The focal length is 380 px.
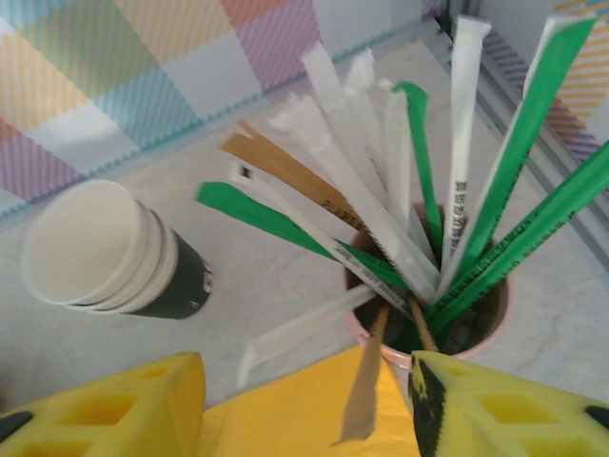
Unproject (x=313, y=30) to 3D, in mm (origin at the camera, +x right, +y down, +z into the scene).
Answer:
(15, -227, 425)

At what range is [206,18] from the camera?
0.374 meters

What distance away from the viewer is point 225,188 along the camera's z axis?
174 mm

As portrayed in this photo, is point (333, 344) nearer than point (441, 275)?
No

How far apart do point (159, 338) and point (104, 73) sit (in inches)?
10.96

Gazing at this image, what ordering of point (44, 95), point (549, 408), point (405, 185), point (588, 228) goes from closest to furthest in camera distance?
point (549, 408) < point (405, 185) < point (588, 228) < point (44, 95)

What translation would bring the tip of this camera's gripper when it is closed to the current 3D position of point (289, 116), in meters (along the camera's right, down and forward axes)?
(-0.006, -0.084, 0.070)

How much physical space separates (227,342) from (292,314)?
6.6 centimetres

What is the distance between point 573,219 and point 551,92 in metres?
0.210

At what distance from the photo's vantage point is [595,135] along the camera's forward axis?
349mm

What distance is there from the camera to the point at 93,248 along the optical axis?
9.52 inches

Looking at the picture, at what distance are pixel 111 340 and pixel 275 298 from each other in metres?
0.175

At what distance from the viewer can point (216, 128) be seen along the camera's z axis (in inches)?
18.35

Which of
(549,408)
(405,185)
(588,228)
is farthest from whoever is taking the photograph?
(588,228)

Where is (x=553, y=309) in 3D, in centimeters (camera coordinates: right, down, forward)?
(19.9, 6.3, 29.1)

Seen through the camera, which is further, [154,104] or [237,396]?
[154,104]

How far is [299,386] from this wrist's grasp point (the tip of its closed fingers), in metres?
0.238

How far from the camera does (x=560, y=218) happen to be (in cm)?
16.8

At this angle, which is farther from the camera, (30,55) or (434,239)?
(30,55)

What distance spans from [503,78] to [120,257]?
41.8 centimetres

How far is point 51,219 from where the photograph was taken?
0.849 feet

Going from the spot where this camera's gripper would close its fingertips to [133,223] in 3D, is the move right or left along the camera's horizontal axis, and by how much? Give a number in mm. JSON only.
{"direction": "left", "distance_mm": 109}

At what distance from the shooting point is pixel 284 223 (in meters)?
0.192

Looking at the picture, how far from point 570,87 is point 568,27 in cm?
26.5

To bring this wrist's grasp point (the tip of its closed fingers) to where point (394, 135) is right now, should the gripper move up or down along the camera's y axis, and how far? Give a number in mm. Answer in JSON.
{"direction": "up", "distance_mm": 78}

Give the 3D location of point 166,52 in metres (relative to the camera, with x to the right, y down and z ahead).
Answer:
(-0.141, -0.186, 0.390)

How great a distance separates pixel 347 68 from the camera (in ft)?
1.509
